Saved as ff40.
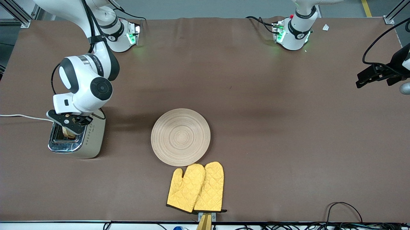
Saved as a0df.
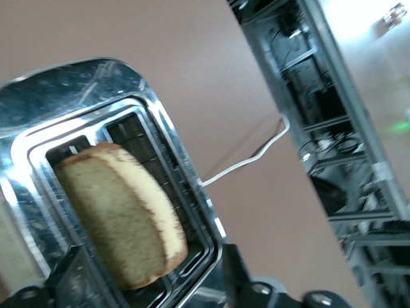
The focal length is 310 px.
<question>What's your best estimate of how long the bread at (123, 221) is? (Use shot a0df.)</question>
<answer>Approx. 9.6 centimeters.</answer>
